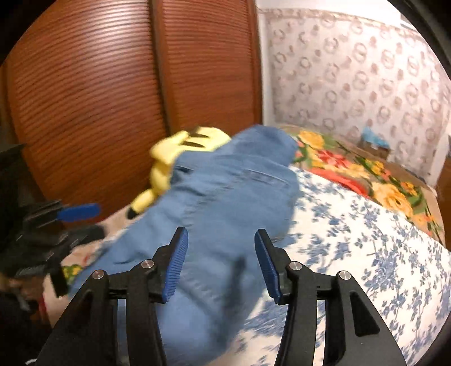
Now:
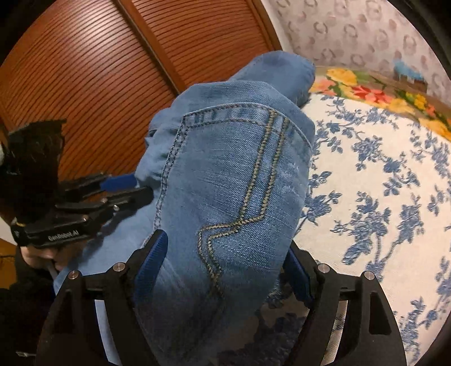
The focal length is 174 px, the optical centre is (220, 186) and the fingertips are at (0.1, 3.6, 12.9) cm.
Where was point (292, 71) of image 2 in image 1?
[284, 150]
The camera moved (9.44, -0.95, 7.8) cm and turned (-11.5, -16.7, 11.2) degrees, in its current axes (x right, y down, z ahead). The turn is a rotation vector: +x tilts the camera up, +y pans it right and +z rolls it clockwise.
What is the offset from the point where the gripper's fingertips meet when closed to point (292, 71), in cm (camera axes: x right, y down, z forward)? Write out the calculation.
Match in image 1: (284, 150)
Lens distortion: too large to triangulate
Depth ≈ 18.1 cm
Right of the camera ≈ 9.6 cm
Down from the camera ≈ -15.5 cm
From the fingertips = (right, down, depth) - fingertips = (9.6, -15.5, 18.1) - (0.1, 3.6, 12.9) = (9.5, -19.1, 5.2) cm
Between the fingers? no
